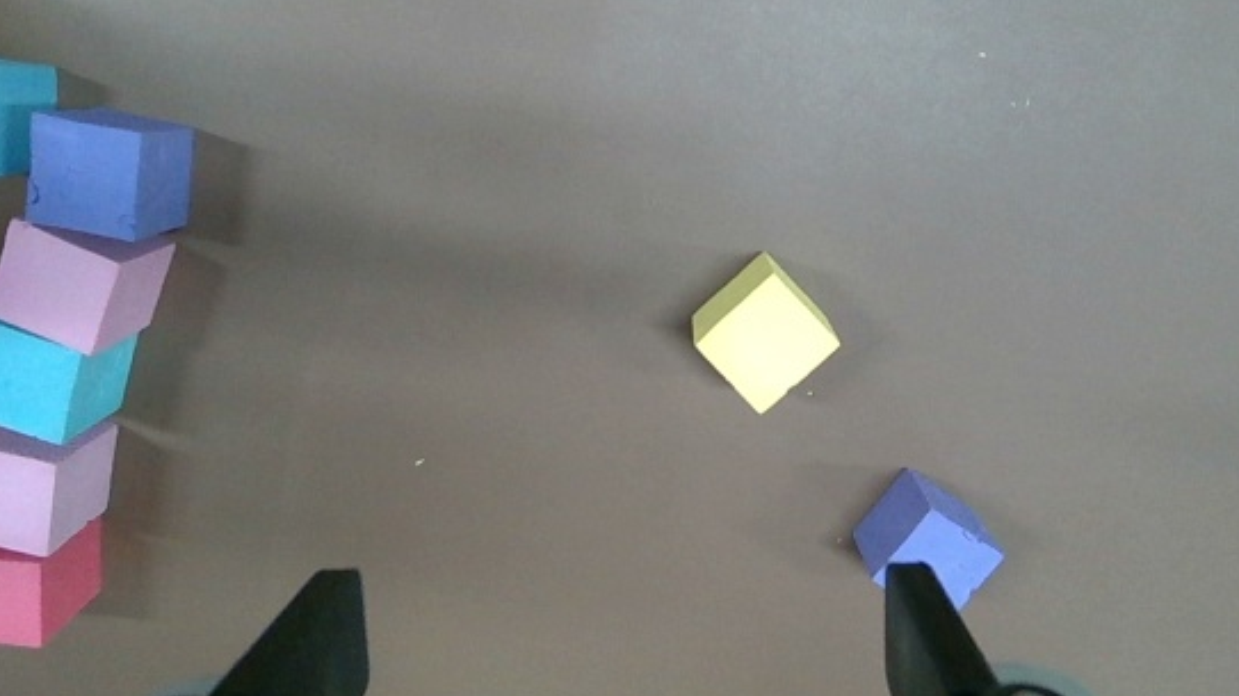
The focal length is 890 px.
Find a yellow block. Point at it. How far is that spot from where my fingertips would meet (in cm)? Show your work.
Where the fingertips would meet: pixel (626, 576), depth: about 16.4 cm
Yellow block: pixel (763, 332), depth: about 50.2 cm
Forward = object depth - fingertip depth = 50.2 - 16.4 = 33.8 cm
Right of the fingertips: about 5.5 cm
Down from the fingertips: about -1.6 cm
Straight-line distance = sqrt(forward^2 + right^2 + down^2) = sqrt(33.8^2 + 5.5^2 + (-1.6)^2) = 34.3 cm
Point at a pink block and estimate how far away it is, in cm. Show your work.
Pixel: (78, 290)
Edges: (61, 344), (92, 237)
Size in pixels = sqrt((92 - 61)^2 + (344 - 237)^2) = 111 px
Actual size: about 6.5 cm
Depth = focal length * actual size / size in pixels = 890 * 6.5 / 111 = 52.1 cm
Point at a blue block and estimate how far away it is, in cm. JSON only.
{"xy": [110, 170], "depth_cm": 47.9}
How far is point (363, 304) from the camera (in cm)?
55.7
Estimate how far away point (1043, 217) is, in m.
0.551
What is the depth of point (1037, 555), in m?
0.601
